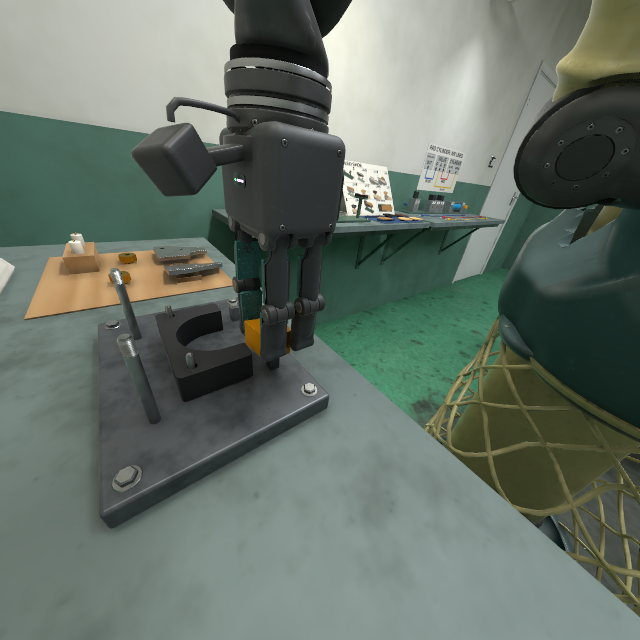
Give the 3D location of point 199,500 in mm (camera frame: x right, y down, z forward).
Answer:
(-82, 122, 167)

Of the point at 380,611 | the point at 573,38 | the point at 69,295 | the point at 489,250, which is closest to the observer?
the point at 380,611

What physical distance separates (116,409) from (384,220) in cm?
138.7

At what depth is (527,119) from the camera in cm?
240.5

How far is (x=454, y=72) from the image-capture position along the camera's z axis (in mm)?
1599

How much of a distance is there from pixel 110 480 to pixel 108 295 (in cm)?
32.5

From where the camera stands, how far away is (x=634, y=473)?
45.14 inches

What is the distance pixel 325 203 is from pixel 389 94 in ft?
5.82

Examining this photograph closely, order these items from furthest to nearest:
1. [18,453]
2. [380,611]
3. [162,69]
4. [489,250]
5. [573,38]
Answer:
1. [489,250]
2. [573,38]
3. [162,69]
4. [18,453]
5. [380,611]

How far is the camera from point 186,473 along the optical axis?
164 mm

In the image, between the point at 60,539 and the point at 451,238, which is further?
the point at 451,238

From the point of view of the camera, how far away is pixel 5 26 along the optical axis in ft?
2.12

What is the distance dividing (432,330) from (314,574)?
2161 mm

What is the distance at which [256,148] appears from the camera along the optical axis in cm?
13.3

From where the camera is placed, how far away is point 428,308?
2.44 meters

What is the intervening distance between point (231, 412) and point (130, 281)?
364 mm

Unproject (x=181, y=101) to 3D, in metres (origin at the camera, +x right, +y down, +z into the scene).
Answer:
(-0.063, -0.099, 0.112)

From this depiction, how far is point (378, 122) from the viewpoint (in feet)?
4.72

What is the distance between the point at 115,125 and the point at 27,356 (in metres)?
0.99

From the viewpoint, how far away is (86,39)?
0.73 meters

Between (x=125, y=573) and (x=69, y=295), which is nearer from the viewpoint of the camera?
(x=125, y=573)

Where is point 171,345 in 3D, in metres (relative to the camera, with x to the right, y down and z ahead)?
(-0.137, 0.023, 0.226)

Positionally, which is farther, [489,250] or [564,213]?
[489,250]
